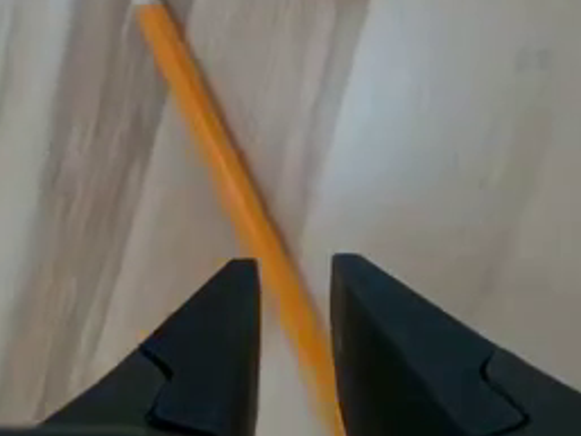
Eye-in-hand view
> what depth is point x=555, y=114 at
15.4 cm
> dist point x=471, y=423 to point x=66, y=82?
15.6 cm
> Estimate how far from the lens point x=367, y=238 is.
16.7 cm
> Which sits closer to the camera, point x=471, y=423 or point x=351, y=242, in this frame?
Point x=471, y=423
> Along the viewing direction, how far away is point x=324, y=186?
16.9 cm
> Is point x=66, y=82 at less than 40 cm from the camera? Yes or no?
Yes
